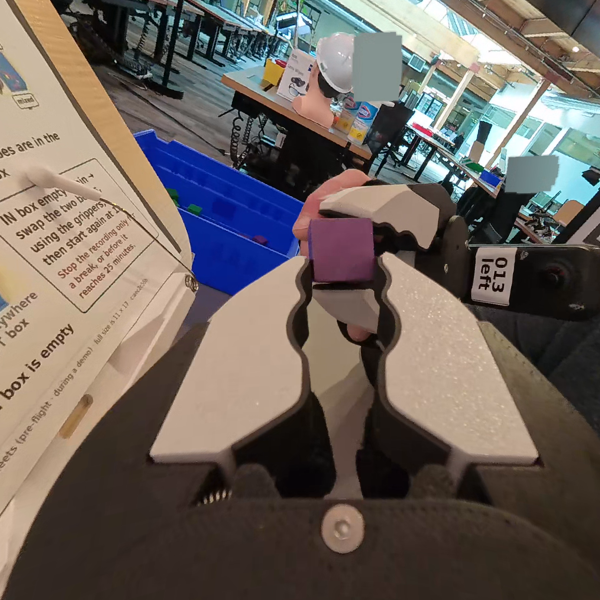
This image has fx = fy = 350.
What depth does the camera see point 488,302 at? Use cm.
=> 22.8 centimeters
What depth does the camera see point 424,271 at? Use cm.
=> 21.0 centimeters
What depth does the camera see point 352,355 at? Use cm.
=> 52.4 centimeters
What depth does the camera see point 176,138 at? Use cm.
=> 290.0 centimeters
